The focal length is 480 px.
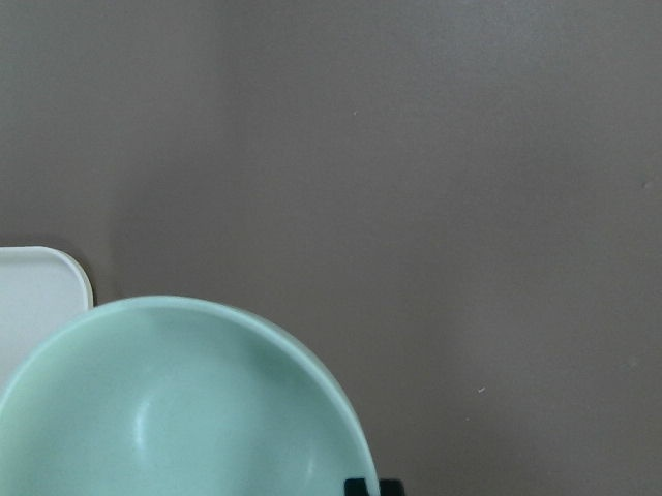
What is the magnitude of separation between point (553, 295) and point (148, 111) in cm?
26.2

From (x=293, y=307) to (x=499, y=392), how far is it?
12.5cm

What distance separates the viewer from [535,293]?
0.26 m

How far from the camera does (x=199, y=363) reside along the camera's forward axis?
200 mm

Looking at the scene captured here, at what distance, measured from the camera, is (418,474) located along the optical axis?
27.2cm

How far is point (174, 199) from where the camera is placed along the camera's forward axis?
29.6 centimetres

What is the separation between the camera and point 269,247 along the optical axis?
286 millimetres

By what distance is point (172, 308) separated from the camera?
0.19m

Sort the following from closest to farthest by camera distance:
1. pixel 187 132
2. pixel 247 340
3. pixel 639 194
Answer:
pixel 247 340 < pixel 639 194 < pixel 187 132

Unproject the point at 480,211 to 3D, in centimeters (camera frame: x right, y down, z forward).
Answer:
(8.2, -1.9, 26.4)

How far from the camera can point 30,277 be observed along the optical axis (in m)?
0.31

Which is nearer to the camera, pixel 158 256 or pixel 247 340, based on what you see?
pixel 247 340

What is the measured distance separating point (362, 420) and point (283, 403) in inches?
3.59

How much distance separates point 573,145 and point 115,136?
271 mm

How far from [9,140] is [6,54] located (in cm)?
5.7

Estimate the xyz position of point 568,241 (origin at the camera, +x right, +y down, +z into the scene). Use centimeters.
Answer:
(12.6, -0.3, 25.6)

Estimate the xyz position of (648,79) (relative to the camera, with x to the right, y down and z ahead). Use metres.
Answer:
(0.164, -0.087, 0.248)

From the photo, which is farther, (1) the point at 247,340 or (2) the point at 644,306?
(2) the point at 644,306

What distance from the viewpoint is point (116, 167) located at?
0.994 feet

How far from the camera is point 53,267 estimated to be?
0.31 m

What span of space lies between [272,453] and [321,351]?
89 millimetres

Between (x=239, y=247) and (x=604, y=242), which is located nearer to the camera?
(x=604, y=242)

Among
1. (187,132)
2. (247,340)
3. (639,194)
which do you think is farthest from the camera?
(187,132)
